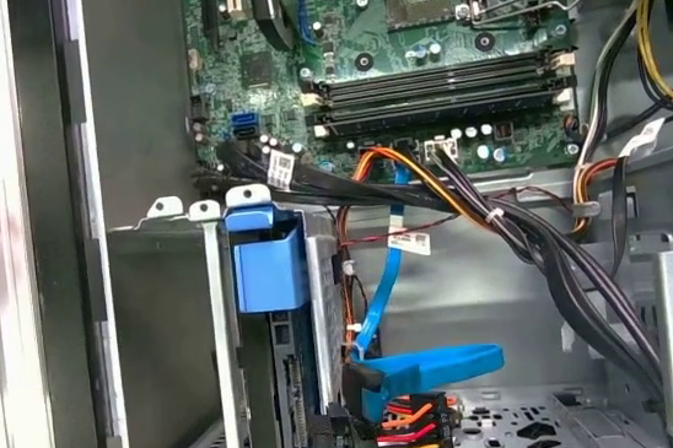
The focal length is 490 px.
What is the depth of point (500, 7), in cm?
29.8
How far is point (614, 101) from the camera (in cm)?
29.5
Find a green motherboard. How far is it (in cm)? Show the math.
Pixel: (391, 60)
Endpoints: (189, 62), (570, 62)
Apparent span = 570 - 189 = 381 px
Actual span ≈ 23.8 cm
Depth = focal length × actual span / apparent span = 490 × 23.8 / 381 = 30.6 cm
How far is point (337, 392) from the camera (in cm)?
20.0
